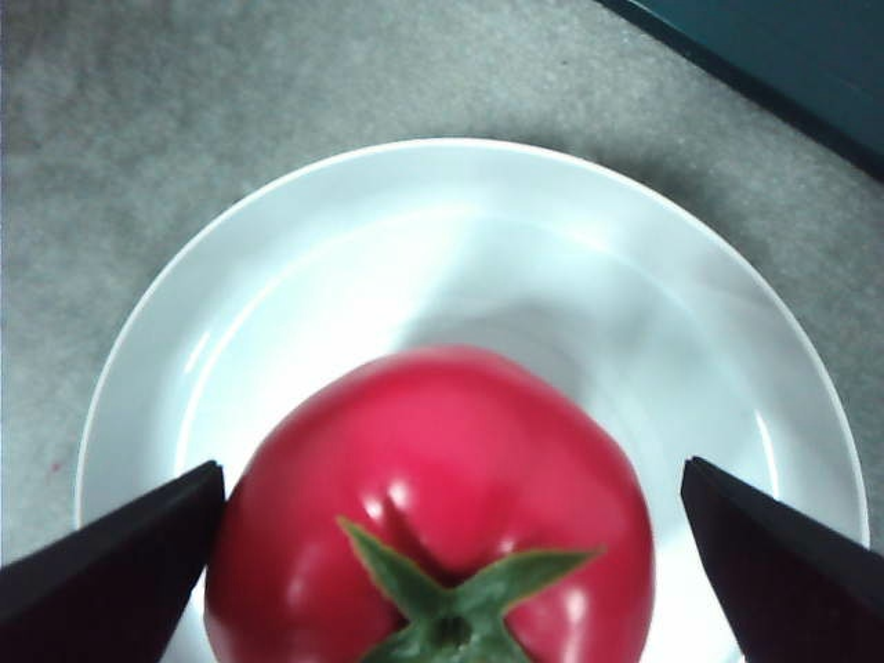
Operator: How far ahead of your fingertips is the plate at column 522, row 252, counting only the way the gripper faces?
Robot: 4.6 cm
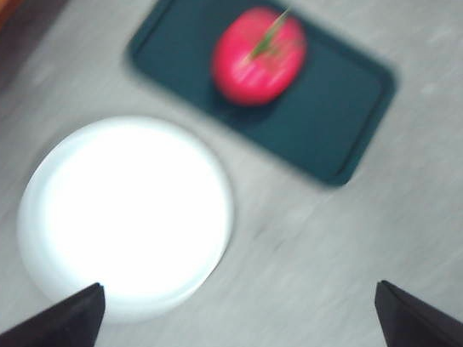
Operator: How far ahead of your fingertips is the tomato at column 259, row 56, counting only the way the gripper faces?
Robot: 26.1 cm
